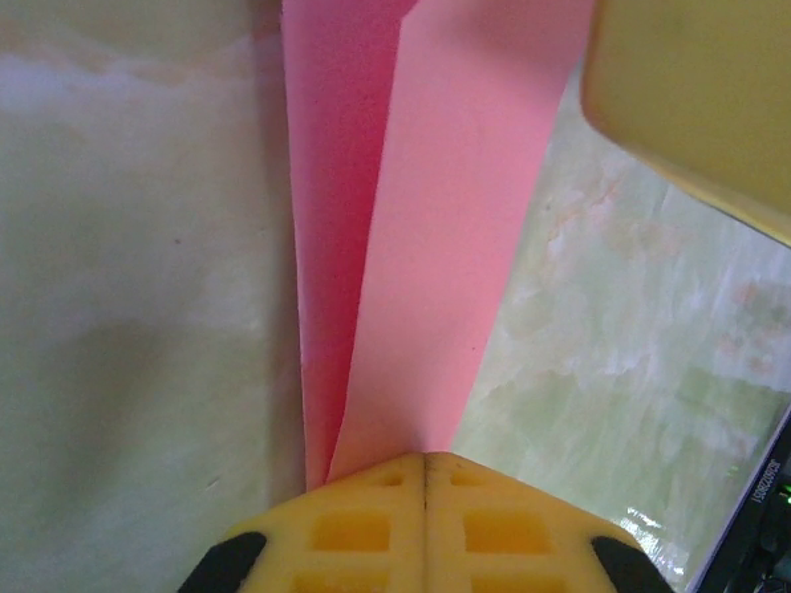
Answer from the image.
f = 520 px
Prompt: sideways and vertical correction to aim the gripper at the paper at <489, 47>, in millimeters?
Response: 10mm right and 65mm up

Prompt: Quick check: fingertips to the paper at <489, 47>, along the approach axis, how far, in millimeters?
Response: about 25mm

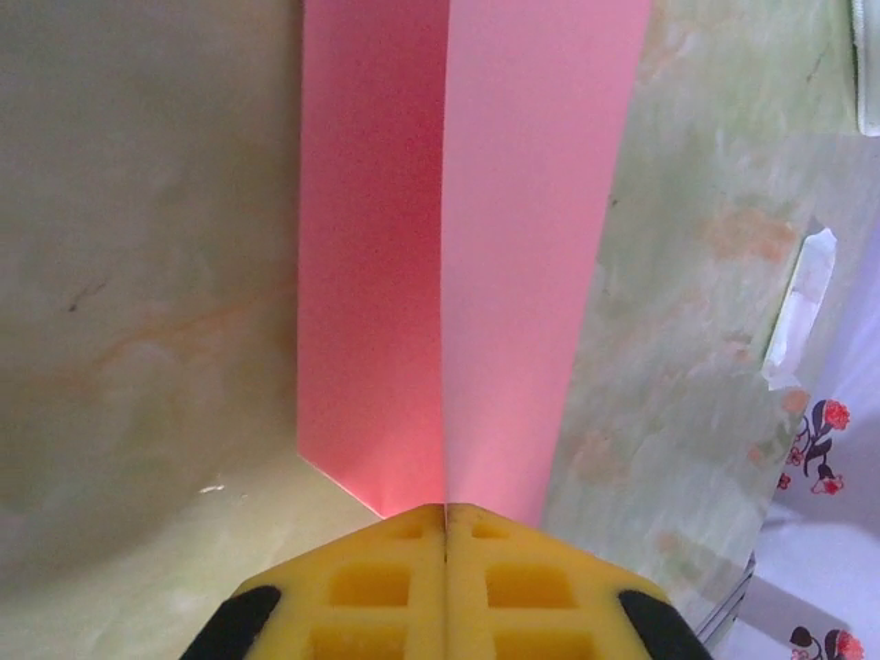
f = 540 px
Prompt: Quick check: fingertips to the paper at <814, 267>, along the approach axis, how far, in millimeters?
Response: about 275mm

